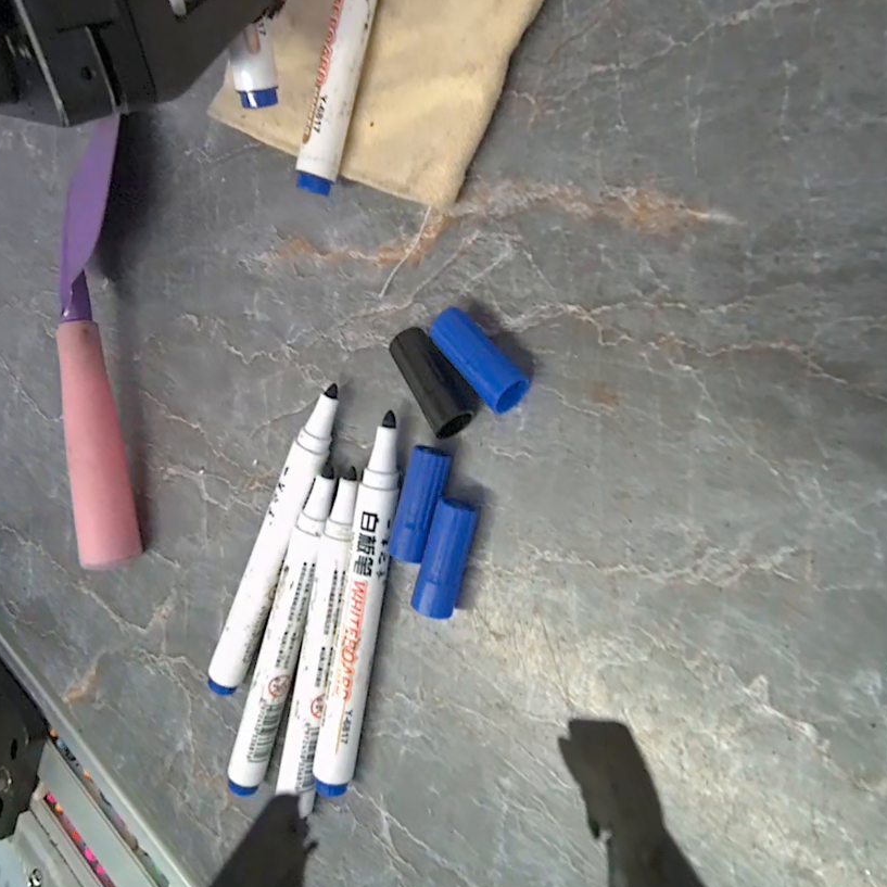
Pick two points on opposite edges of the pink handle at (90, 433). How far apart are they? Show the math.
Actual size ≈ 10.1 cm
Edges: (72, 321), (113, 565)
Size in the image = sqrt((113 - 72)^2 + (565 - 321)^2) = 247 px
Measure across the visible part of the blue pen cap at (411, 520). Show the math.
Actual size ≈ 3.6 cm
Edges: (399, 561), (434, 448)
Size in the image = sqrt((434 - 399)^2 + (561 - 448)^2) = 118 px
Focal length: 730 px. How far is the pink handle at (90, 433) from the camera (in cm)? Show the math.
Distance = focal length * actual size / size in the image = 730 * 10.1 / 247 = 29.9 cm
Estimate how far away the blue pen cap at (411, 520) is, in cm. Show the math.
Distance = focal length * actual size / size in the image = 730 * 3.6 / 118 = 22.3 cm
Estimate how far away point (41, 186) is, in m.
0.388
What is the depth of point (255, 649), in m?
0.288
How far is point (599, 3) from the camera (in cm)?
21.3
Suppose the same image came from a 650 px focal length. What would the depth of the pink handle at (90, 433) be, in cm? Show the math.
Distance = focal length * actual size / size in the image = 650 * 10.1 / 247 = 26.6 cm
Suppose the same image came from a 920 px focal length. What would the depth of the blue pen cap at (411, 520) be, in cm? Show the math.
Distance = focal length * actual size / size in the image = 920 * 3.6 / 118 = 28.1 cm
